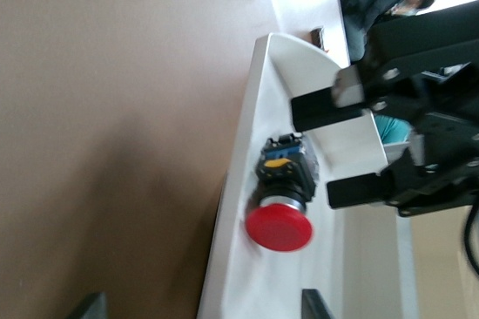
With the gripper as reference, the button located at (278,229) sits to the right.
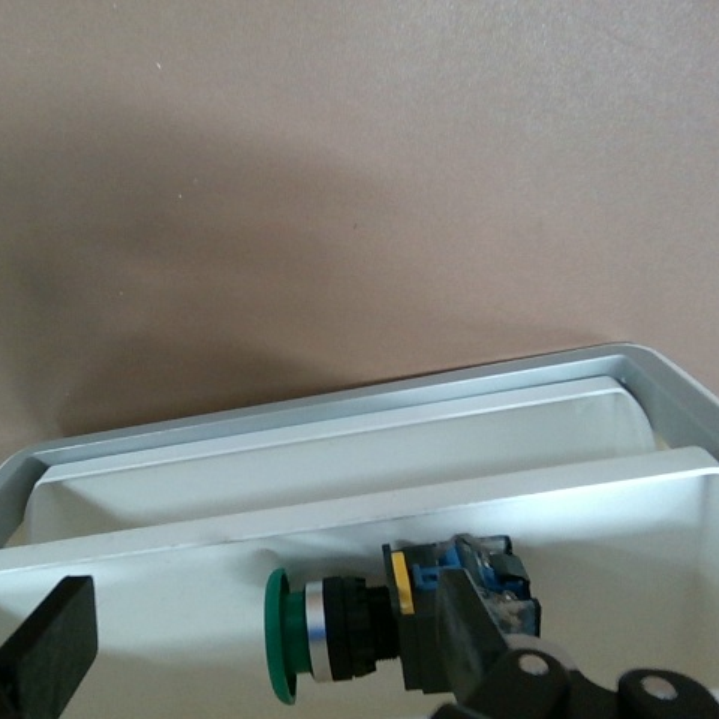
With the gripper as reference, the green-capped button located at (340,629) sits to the right.
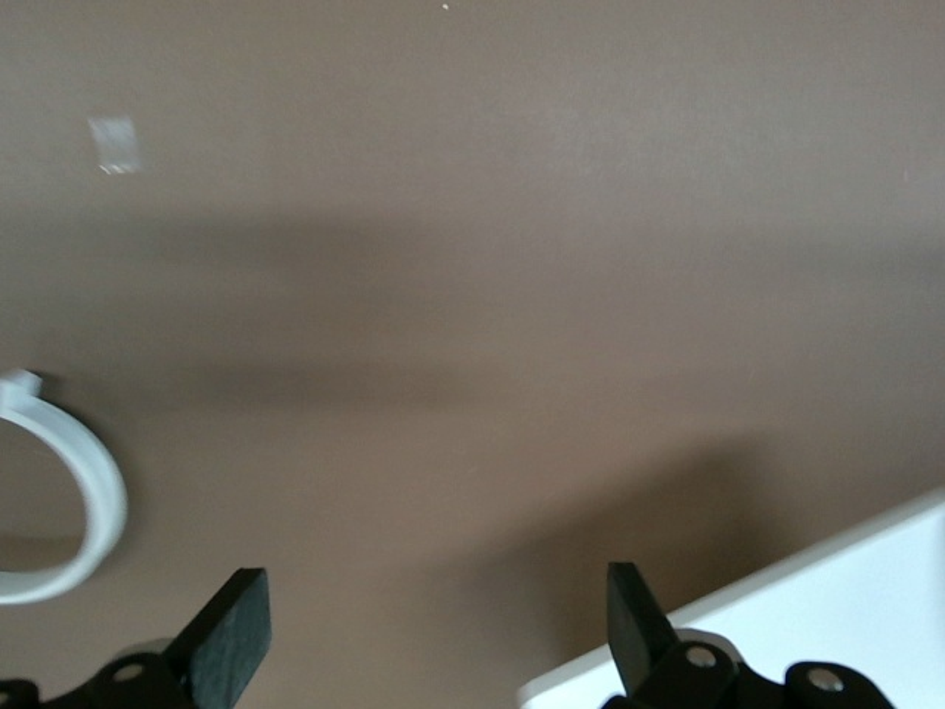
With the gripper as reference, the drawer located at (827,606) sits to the right.
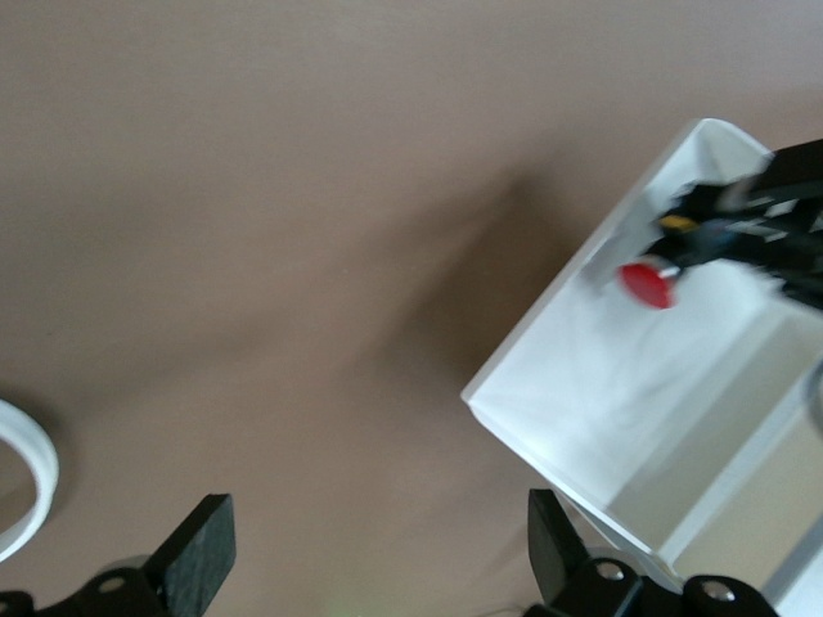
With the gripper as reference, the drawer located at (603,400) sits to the right.
